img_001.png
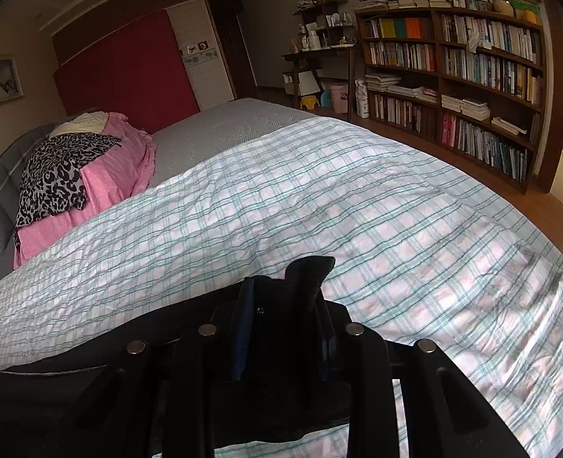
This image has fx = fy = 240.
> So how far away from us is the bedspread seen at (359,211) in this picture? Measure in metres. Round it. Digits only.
0.29
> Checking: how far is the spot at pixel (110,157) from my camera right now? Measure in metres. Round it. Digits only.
0.87
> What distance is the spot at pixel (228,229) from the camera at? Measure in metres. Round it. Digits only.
0.33
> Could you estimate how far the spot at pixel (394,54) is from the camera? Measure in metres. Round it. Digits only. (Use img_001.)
1.40
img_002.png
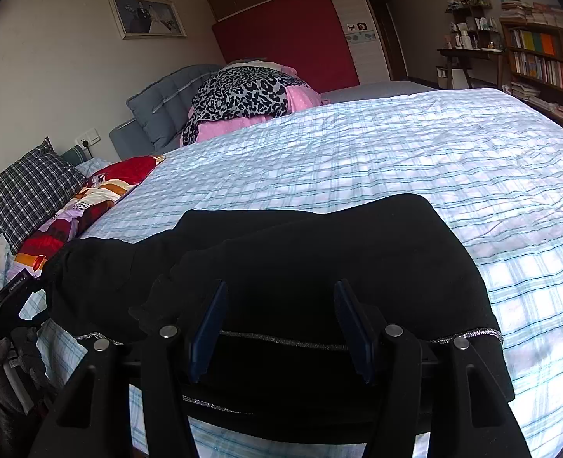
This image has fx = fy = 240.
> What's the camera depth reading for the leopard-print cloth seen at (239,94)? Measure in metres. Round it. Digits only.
0.99
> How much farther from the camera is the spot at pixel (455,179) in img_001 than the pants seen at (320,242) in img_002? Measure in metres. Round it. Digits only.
0.15
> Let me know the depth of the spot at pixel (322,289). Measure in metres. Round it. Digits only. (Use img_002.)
0.15
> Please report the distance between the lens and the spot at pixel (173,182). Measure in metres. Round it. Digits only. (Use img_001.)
0.46
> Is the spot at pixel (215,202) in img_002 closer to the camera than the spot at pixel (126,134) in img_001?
Yes
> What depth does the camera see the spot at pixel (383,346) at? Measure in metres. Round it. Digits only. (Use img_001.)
0.07
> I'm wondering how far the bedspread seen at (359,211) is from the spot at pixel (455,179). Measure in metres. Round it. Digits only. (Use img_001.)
0.22
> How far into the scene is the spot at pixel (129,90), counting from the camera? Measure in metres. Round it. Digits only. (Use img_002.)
1.28
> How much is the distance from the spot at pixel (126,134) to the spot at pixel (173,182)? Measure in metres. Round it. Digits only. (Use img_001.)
1.38
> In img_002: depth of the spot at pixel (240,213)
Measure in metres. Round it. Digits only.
0.29
